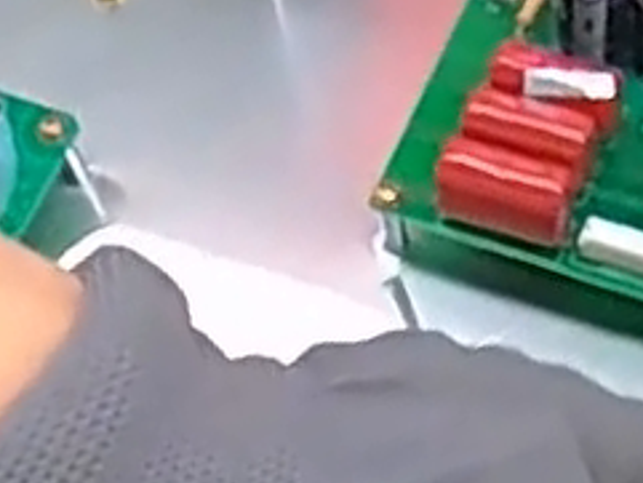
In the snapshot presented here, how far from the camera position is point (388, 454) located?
23.8cm

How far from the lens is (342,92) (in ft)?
1.401

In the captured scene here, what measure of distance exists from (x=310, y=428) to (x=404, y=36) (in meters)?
0.208

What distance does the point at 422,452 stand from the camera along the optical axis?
240mm

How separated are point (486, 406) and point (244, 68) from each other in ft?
0.646

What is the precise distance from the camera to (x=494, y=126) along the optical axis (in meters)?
0.343

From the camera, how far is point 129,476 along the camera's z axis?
21.9 centimetres

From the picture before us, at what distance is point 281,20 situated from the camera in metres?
0.424

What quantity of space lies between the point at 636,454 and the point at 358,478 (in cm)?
5.5

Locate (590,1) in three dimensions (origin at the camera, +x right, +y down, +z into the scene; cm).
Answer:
(5.7, -5.0, 35.3)

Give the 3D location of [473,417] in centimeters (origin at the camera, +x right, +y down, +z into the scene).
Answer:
(2.2, 2.6, 24.5)

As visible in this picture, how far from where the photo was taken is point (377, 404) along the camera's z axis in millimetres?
244

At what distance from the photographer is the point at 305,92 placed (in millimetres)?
427

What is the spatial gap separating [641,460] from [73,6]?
0.221 m

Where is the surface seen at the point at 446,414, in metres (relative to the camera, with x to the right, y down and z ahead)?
(0.018, 0.025, 0.245)

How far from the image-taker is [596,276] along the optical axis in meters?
0.348
